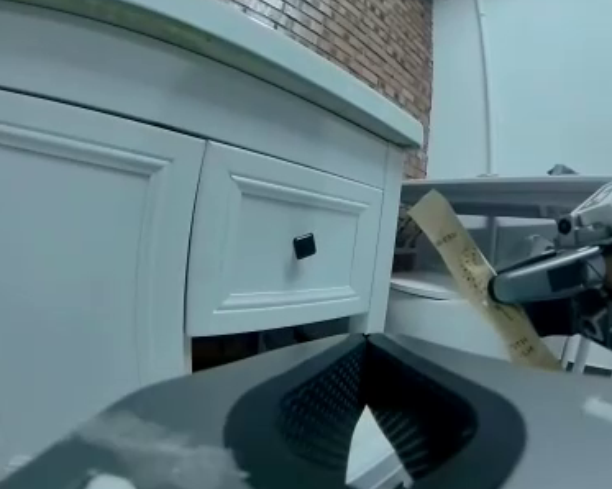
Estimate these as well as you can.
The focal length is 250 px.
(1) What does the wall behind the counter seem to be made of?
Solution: It seems to be made of brick.
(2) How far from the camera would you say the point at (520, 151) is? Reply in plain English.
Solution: About 31.3 inches.
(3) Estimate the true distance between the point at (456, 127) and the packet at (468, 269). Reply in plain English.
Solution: It comes to 48.7 inches.
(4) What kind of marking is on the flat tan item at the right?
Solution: It has small dark printed marks that look like writing.
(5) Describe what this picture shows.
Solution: A close view of a white cabinet with a drawer and a dark knob, with a black gripper in the foreground and a metallic robotic gripper on the right holding a flat tan strip-like item.
